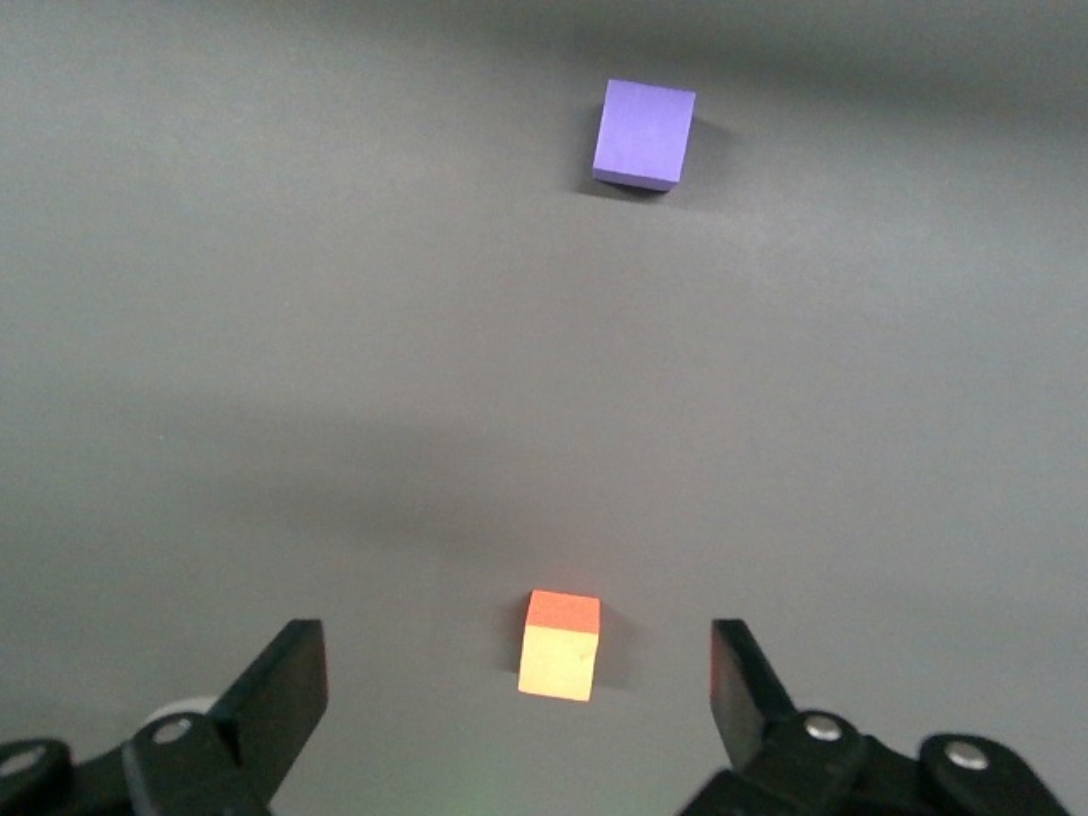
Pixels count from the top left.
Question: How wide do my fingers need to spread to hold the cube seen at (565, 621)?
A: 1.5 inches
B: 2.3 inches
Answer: B: 2.3 inches

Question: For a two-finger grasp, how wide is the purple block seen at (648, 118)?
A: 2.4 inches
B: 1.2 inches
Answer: A: 2.4 inches

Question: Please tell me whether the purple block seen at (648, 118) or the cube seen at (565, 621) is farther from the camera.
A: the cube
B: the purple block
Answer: A: the cube

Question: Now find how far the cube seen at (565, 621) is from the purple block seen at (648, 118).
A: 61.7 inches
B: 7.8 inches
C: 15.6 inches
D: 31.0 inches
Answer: C: 15.6 inches

